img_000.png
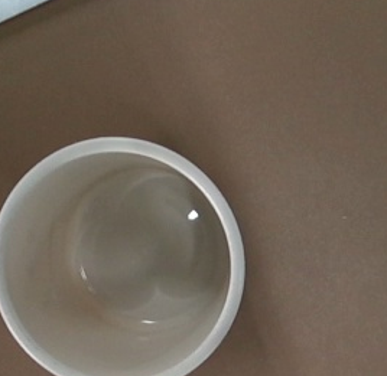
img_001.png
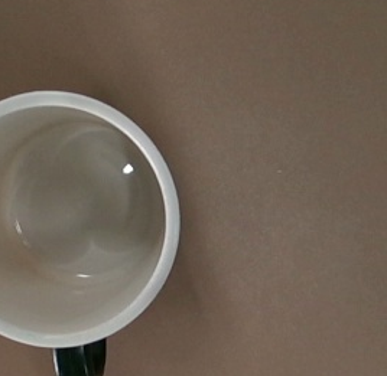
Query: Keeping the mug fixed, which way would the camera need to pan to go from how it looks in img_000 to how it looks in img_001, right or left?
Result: right
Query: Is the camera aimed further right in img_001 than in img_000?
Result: yes
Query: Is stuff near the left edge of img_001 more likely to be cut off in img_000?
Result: no
